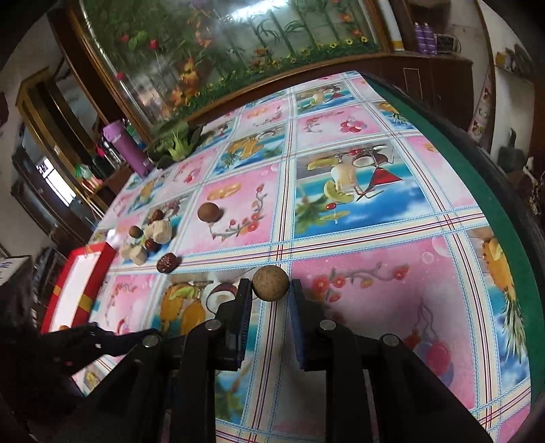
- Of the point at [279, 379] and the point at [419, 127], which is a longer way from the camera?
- Probably the point at [419, 127].
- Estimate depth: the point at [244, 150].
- 0.343 m, roughly.
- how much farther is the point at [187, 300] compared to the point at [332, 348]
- The point at [187, 300] sits 0.115 m further back.
